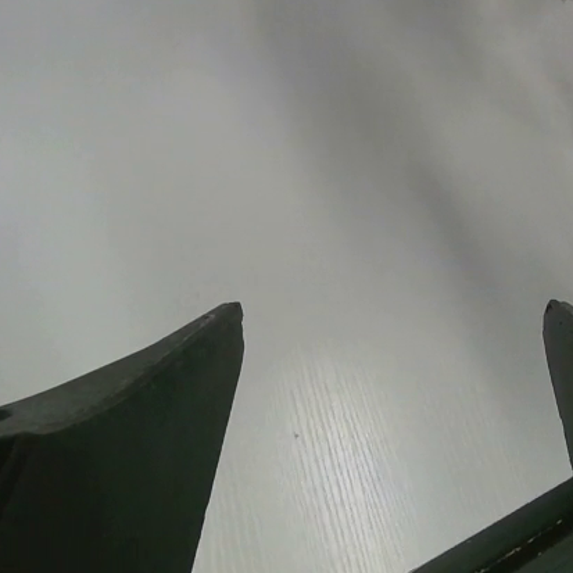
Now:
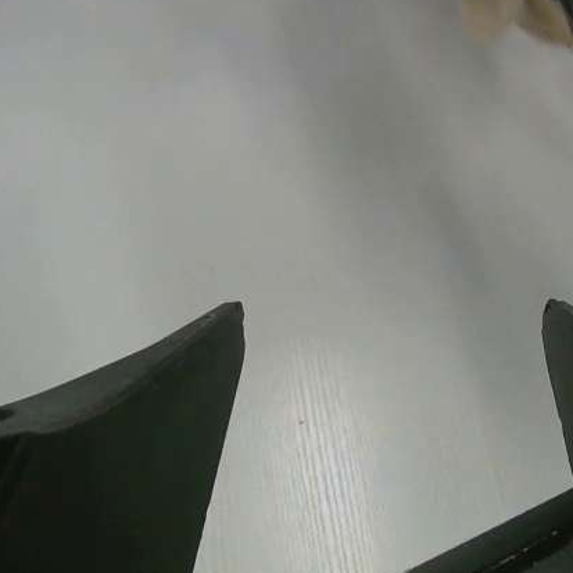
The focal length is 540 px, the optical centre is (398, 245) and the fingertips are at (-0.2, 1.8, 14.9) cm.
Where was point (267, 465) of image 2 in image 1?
[265, 478]
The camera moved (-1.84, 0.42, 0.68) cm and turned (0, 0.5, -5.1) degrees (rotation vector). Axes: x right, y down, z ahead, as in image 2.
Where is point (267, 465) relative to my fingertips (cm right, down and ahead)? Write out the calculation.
In image 1: (265, 478)
Lens distortion: small
With the camera's turn undone = (265, 478) rotated by (0, -0.5, 5.1) degrees = (240, 466)
Parallax in x = 240 - 267 = -27 px
Pixels from centre = 240 - 398 = -158 px
Depth = (focal length * move right - pixels from centre * move ahead) / parallax = (540 * (-1.84) - (-158) * 0.68) / (-27) = (-993.6 - (-107.44)) / (-27) = -886.16 / (-27) = 32.8 cm
Right of the camera: about -8.1 cm
Down from the camera: about 13.6 cm
From the fingertips = (right, down, depth) - fingertips = (-8.1, 13.6, 32.8) - (-0.2, 1.8, 14.9) = (-7.9, 11.8, 17.9) cm
Between the fingers? no
